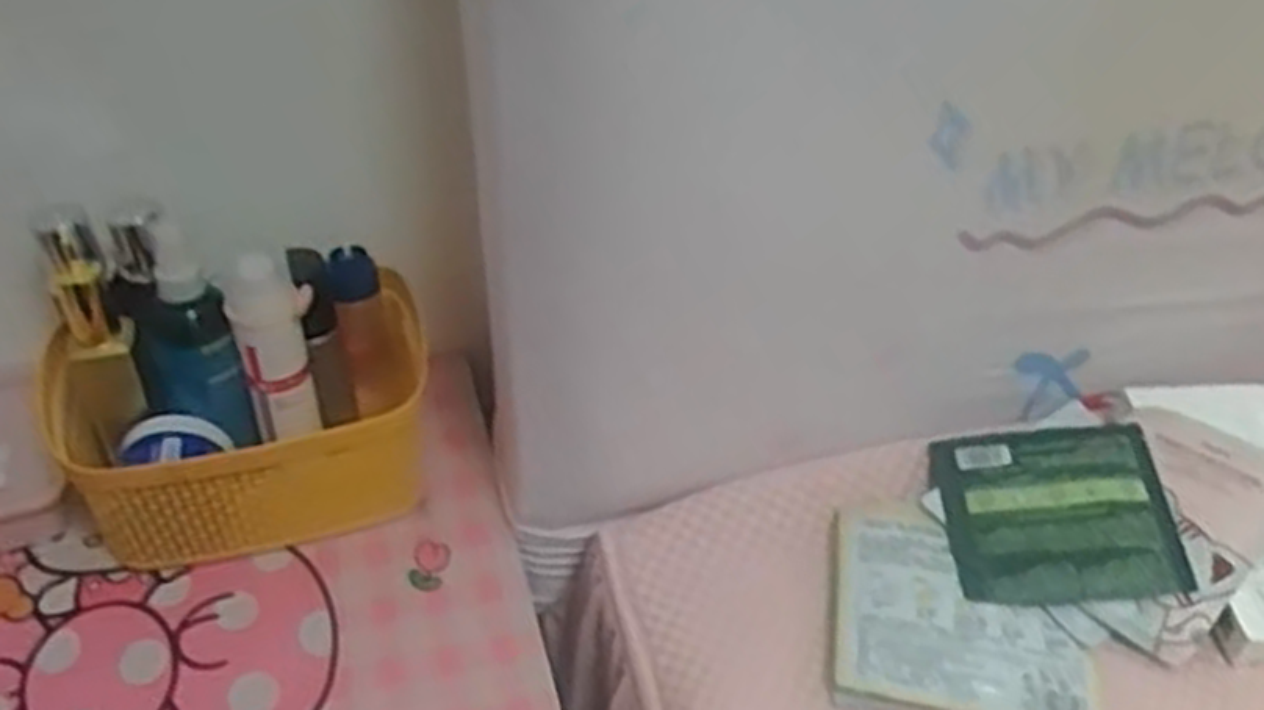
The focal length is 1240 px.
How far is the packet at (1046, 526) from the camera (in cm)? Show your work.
Endpoints: (943, 522), (1176, 522)
Actual span ~ 13.8 cm
Apparent span = 1176 - 943 = 233 px
Distance from the camera = focal length * actual span / apparent span = 1240 * 13.8 / 233 = 73.4 cm
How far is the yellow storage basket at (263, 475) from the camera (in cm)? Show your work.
Endpoints: (46, 445), (426, 376)
Actual span ~ 24.5 cm
Apparent span = sqrt((426 - 46)**2 + (445 - 376)**2) = 386 px
Distance from the camera = focal length * actual span / apparent span = 1240 * 24.5 / 386 = 78.7 cm
